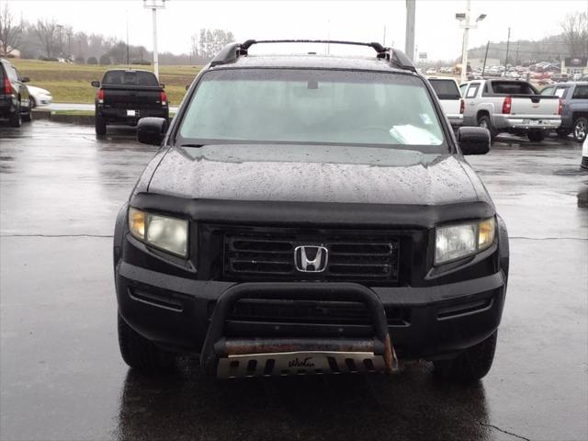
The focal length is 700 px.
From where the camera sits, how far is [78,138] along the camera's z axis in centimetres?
1867

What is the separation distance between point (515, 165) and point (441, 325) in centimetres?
1289

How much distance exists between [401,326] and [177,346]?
1.00 m

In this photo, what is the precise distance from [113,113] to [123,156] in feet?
15.6

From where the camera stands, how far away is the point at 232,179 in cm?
329

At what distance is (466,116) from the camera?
22.9 m

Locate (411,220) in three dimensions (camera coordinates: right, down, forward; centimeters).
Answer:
(51, 0, 304)

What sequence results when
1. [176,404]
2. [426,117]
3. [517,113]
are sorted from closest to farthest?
[176,404] < [426,117] < [517,113]

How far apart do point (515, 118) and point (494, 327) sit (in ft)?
61.2

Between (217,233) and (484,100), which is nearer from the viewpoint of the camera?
(217,233)

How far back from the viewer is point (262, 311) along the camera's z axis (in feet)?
9.89

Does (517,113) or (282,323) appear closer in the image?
(282,323)

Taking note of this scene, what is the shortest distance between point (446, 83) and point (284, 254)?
21413mm

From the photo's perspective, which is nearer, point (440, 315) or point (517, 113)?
point (440, 315)

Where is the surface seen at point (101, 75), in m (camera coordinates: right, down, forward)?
(-16.84, -12.66, 61.62)

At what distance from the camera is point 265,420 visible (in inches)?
133

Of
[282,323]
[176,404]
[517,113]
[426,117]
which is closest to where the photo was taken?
[282,323]

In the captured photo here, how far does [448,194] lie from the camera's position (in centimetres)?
327

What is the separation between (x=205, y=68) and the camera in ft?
16.3

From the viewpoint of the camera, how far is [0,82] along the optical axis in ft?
65.3

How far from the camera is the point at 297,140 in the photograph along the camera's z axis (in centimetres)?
415

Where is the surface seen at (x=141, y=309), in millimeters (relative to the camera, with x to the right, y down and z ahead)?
(-690, 400, 3178)

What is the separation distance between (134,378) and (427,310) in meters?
1.73
